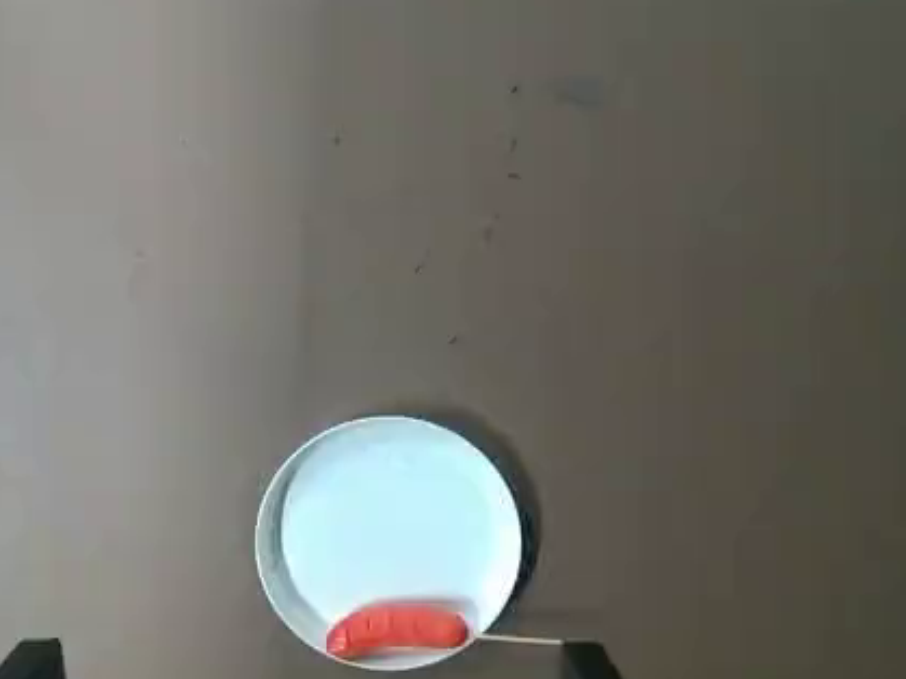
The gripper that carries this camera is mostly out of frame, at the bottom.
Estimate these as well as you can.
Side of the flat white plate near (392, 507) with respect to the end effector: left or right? right
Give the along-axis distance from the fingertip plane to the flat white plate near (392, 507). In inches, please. roughly 16.7 in
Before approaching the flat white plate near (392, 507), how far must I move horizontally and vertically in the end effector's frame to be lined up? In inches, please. 1.1 in right and 4.0 in down
